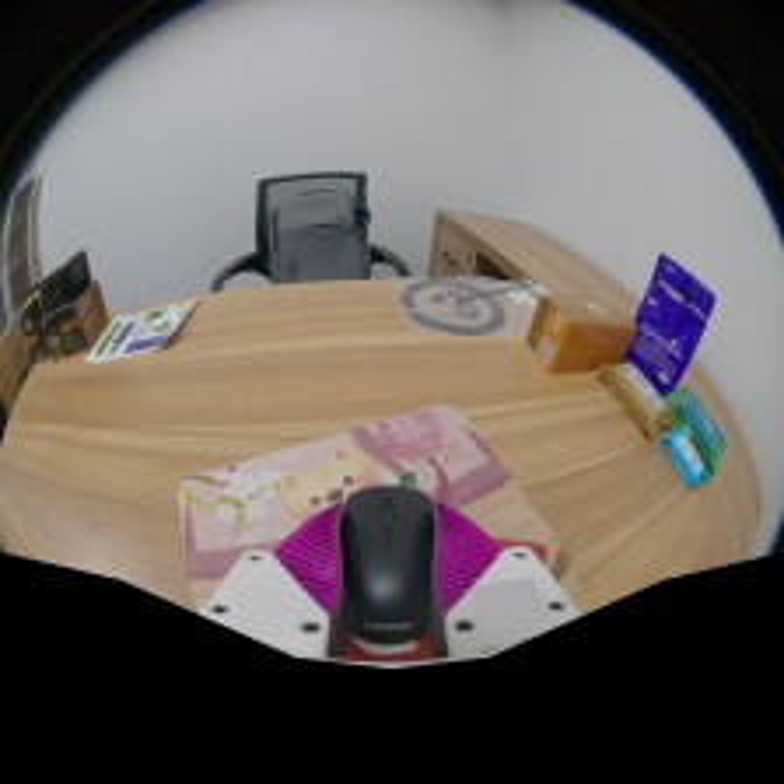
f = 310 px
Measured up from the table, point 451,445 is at 0.0 centimeters.
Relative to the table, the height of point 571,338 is 5.3 centimeters.
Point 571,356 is 2.6 centimeters above the table.
